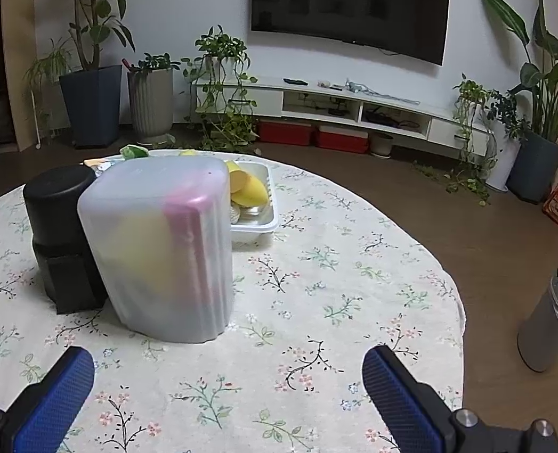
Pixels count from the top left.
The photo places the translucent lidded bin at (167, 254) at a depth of 0.7 feet.
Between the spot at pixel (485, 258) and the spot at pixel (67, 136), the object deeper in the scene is the spot at pixel (67, 136).
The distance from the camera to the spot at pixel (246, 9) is 5.8 feet.
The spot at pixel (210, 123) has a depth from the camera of 6.2 feet.
